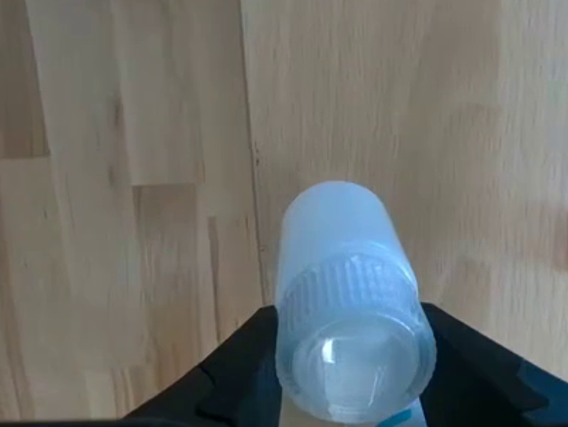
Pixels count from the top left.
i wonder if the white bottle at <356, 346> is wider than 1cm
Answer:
Yes.
